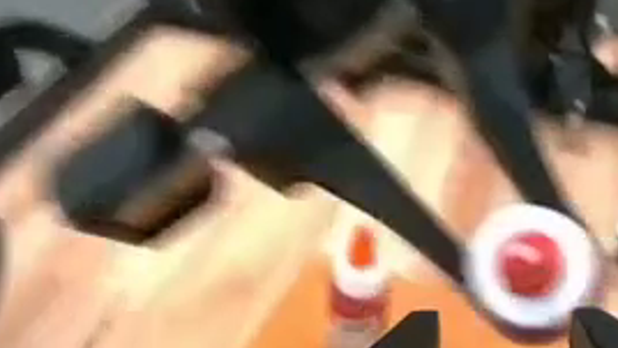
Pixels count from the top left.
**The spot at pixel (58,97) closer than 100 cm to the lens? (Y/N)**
Y.

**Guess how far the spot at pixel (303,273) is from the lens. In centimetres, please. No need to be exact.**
The distance between the lens and the spot at pixel (303,273) is 52 cm.

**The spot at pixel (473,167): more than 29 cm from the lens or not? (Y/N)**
Y.

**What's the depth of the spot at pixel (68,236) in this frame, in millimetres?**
The camera sees the spot at pixel (68,236) at a depth of 546 mm.

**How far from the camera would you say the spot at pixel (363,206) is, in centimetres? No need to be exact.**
The range from the camera to the spot at pixel (363,206) is 20 cm.

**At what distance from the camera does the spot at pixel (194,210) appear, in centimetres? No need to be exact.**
The spot at pixel (194,210) is at a depth of 25 cm.

